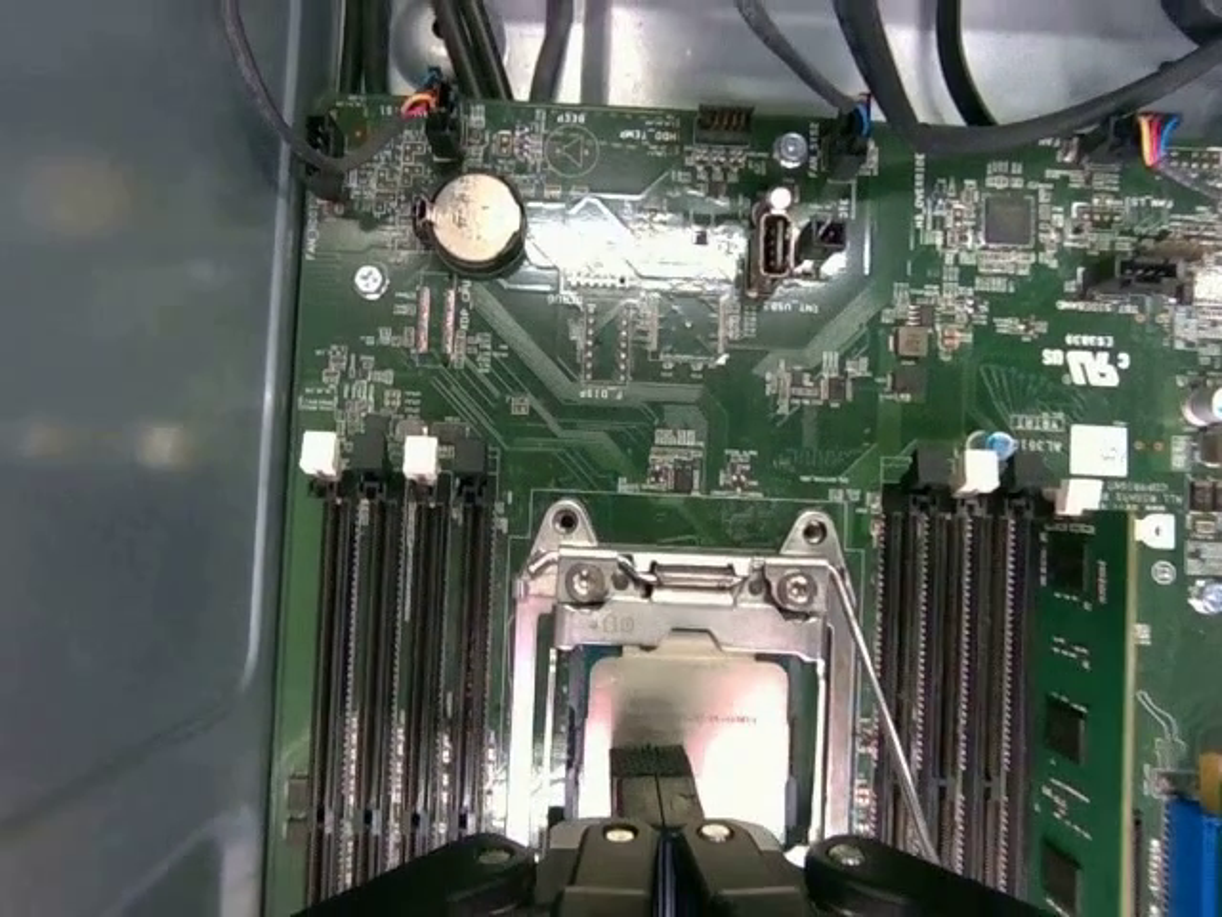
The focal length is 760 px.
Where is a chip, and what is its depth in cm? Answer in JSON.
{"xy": [1007, 211], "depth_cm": 17.5}
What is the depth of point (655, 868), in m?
0.10
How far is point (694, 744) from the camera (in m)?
0.16
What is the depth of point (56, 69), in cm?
9.8
